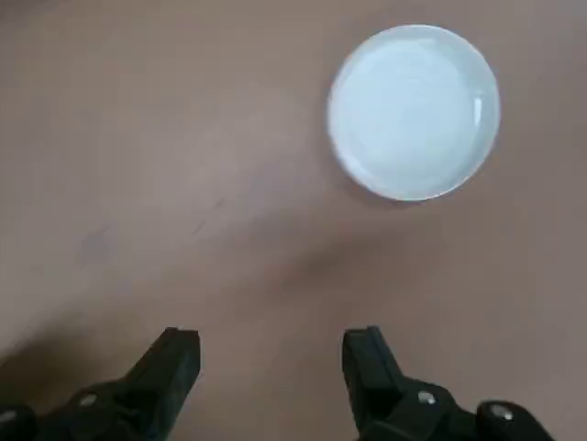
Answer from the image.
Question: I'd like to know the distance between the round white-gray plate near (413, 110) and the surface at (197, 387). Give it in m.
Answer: 0.417 metres

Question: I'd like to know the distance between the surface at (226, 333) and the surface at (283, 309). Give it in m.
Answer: 0.077 metres

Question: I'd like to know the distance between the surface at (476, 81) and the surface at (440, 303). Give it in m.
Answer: 0.258 metres

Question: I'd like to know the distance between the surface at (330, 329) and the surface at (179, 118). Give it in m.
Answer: 0.303 metres

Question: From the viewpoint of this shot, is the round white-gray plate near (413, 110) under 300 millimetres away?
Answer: No

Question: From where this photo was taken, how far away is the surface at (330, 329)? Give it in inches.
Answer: 16.9 inches

